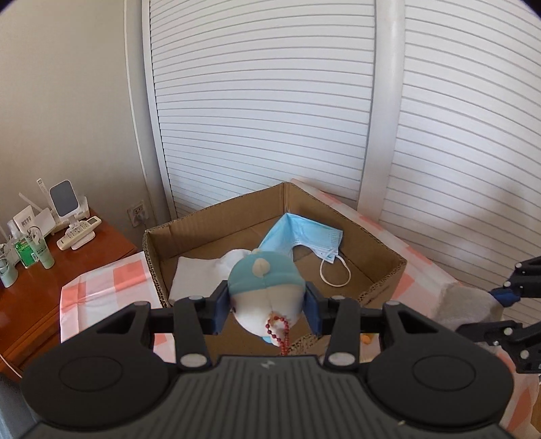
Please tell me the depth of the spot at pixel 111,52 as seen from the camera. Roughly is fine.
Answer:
0.57 m or so.
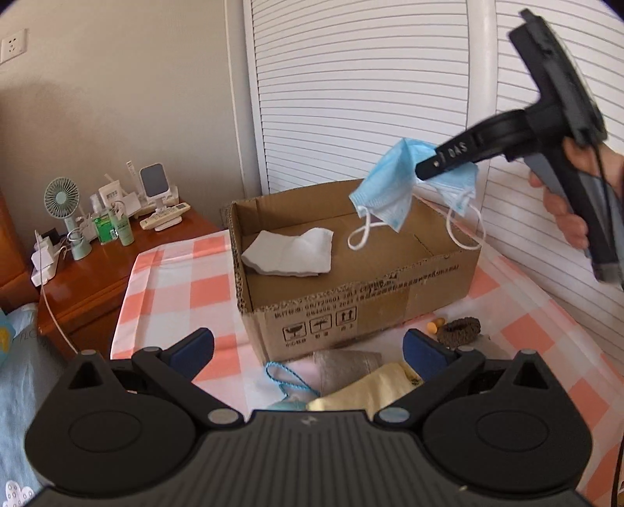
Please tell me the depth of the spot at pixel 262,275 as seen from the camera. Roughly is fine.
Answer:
0.35 m or so.
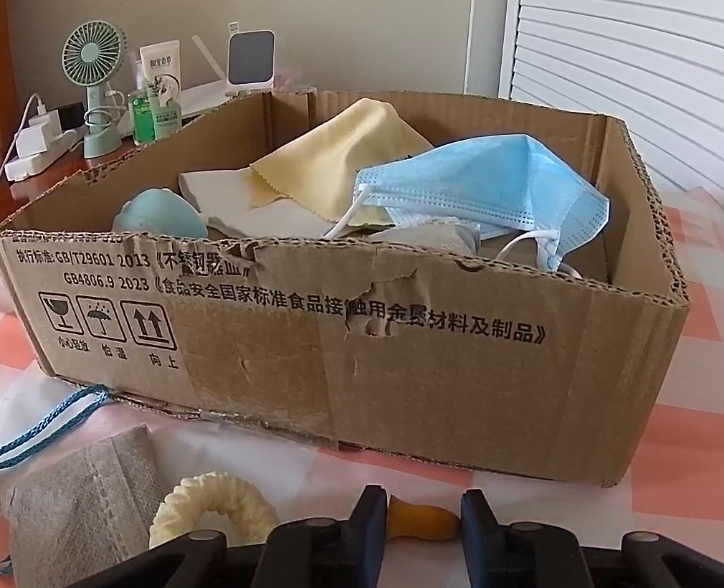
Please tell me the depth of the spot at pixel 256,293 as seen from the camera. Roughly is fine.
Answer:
0.15 m or so.
